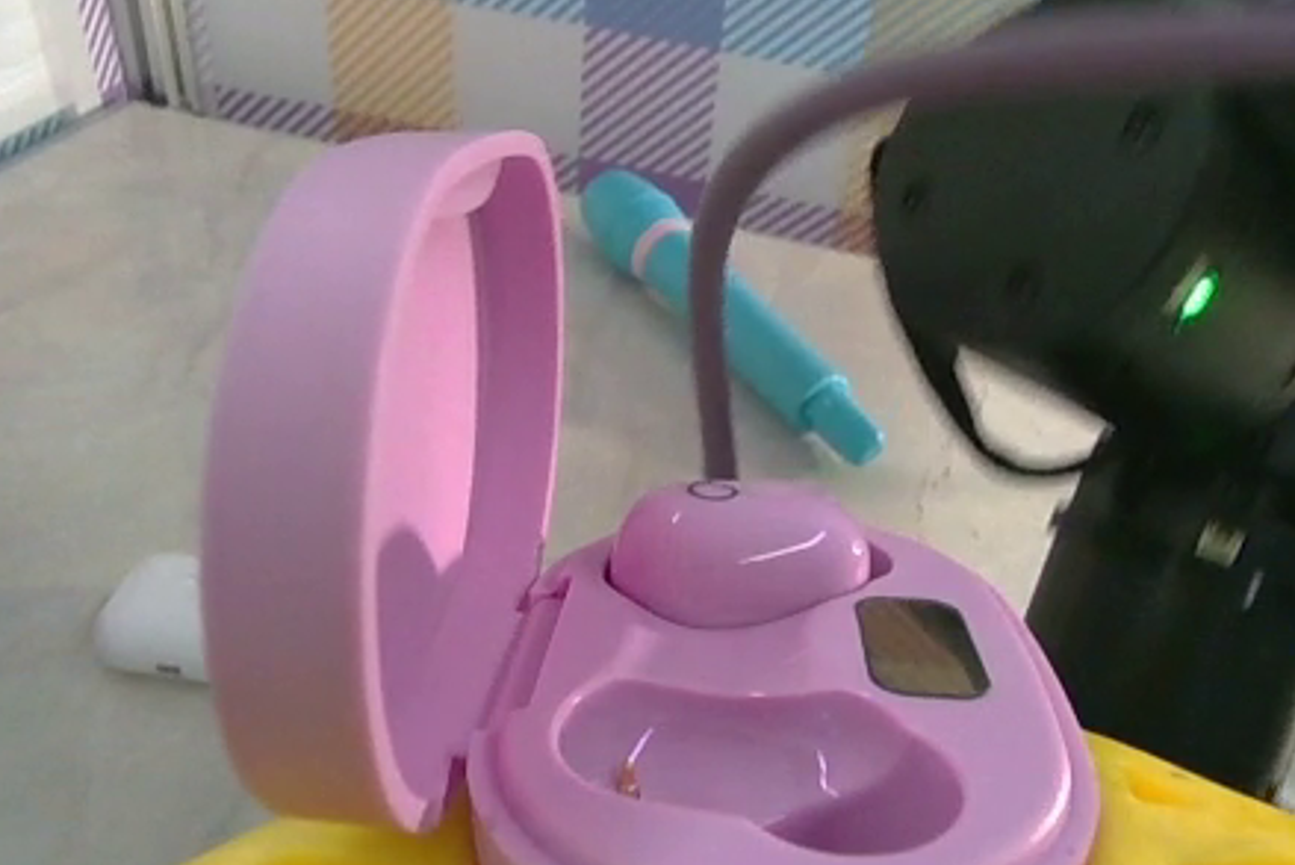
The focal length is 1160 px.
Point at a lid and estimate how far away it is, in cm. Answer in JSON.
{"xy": [384, 423], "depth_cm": 5.3}
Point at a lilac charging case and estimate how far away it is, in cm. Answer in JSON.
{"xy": [765, 757], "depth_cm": 7.3}
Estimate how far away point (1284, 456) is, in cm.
20.7
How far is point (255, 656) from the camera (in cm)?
5.5
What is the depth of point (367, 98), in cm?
78.2
